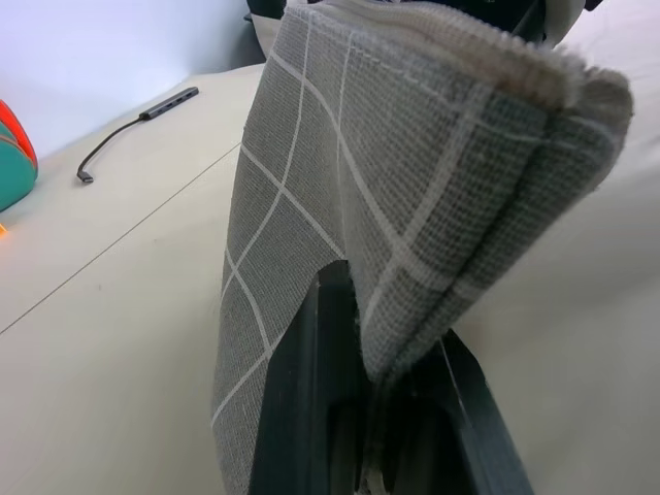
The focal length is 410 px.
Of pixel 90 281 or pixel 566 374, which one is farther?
pixel 90 281

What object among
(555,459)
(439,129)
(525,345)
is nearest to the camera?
(439,129)

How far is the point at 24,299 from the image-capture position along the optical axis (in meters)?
0.27

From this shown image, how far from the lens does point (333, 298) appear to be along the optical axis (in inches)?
2.67

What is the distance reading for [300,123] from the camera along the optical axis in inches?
4.59

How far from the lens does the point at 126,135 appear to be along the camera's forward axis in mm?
552

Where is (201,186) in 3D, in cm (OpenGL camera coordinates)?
(-10.5, 5.4, -34.0)

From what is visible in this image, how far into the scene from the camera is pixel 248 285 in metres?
0.13

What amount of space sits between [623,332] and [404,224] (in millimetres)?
119

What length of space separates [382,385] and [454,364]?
1.1cm

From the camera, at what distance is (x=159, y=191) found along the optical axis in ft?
1.17

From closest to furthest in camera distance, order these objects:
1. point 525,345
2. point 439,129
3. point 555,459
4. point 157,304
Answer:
point 439,129, point 555,459, point 525,345, point 157,304

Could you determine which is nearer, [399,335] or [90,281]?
[399,335]

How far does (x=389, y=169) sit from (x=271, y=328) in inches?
2.50

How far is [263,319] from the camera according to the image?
114 mm

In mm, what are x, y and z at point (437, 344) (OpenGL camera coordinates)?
(17, -15, -63)

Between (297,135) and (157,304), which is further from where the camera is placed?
(157,304)

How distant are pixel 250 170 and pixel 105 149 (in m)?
0.48

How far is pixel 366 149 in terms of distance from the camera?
0.07m

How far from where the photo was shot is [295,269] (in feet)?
0.36

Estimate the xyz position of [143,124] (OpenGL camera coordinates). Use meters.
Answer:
(-0.263, 0.181, -0.582)

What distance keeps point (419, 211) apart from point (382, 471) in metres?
0.04

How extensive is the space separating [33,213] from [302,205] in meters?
0.41
